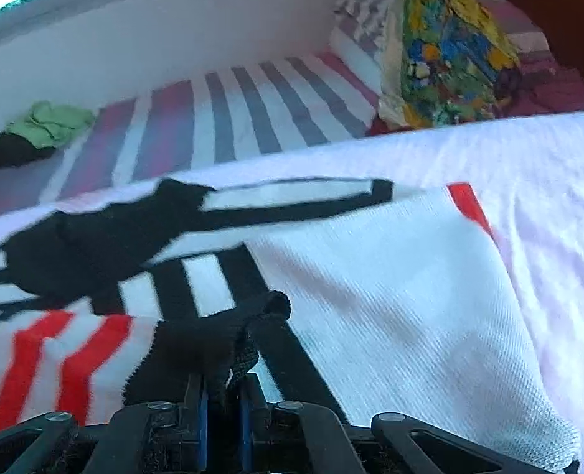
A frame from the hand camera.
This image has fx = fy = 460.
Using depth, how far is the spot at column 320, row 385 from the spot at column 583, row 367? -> Roughly 12.9 cm.
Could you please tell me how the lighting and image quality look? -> The lighting is soft with a cool, bluish tint, and the image looks a little soft in detail.
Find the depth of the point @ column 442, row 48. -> Roughly 105.5 cm.
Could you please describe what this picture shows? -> A dark gripper at the bottom edge reaches over a white, black and red piece of fabric lying on a pale cloth surface, with striped and multicoloured fabrics behind it.
